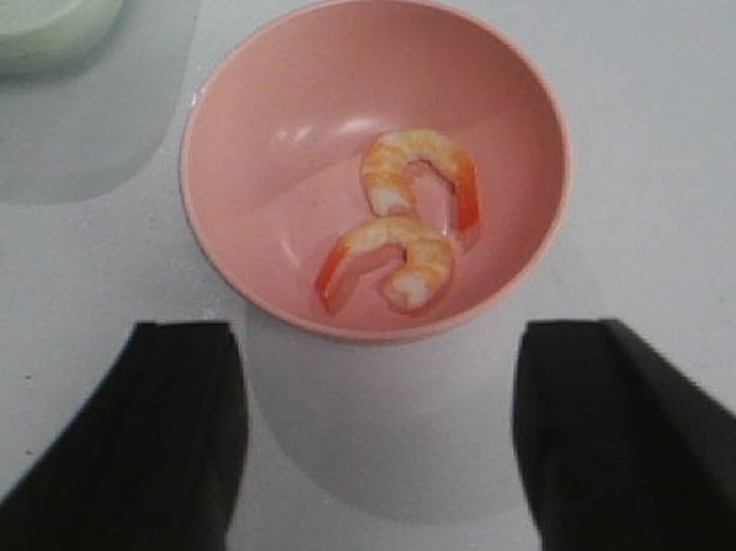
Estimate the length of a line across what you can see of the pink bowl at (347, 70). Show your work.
Actual size ≈ 13.3 cm
Opposite edges: (182, 168), (568, 168)
Apparent size = 568 - 182 = 386 px
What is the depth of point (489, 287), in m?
0.295
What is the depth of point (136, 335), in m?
0.112
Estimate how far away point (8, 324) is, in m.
0.338
